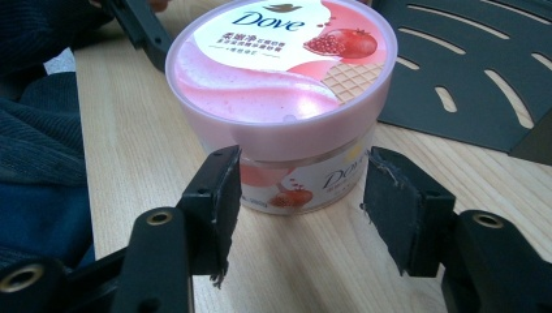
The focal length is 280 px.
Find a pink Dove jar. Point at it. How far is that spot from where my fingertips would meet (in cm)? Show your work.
Where the fingertips would meet: at (297, 172), depth ≈ 11.2 cm
Pink Dove jar: at (279, 68), depth ≈ 10.9 cm
Forward = object depth - fingertip depth = 10.9 - 11.2 = -0.3 cm
Right of the fingertips ≈ -0.7 cm
Down from the fingertips ≈ -4.0 cm
Straight-line distance = √(forward² + right² + down²) = √((-0.3)² + (-0.7)² + (-4.0)²) = 4.1 cm
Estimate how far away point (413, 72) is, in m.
0.203
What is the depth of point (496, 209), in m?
0.139
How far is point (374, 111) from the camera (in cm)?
10.5
